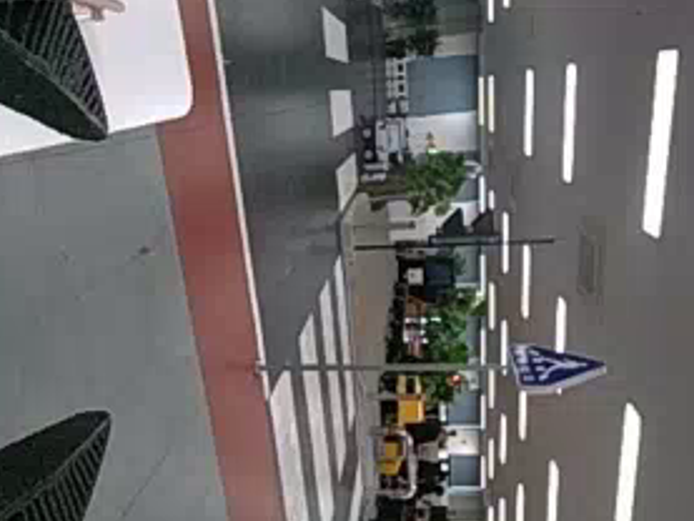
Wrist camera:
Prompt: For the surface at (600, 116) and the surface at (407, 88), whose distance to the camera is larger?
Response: The surface at (407, 88) sits farther back.

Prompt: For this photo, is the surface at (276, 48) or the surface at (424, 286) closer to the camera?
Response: Should be the surface at (276, 48).

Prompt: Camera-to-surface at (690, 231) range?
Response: It's roughly 3.5 m from the lens.

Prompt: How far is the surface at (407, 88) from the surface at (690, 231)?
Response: I get 11.5 m.

